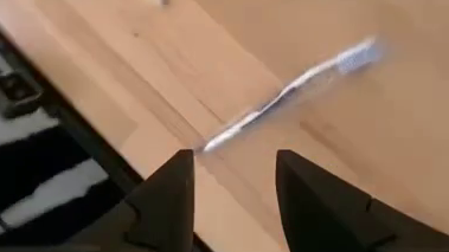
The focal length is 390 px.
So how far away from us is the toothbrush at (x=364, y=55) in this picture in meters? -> 0.277 m
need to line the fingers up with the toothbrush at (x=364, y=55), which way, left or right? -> Right
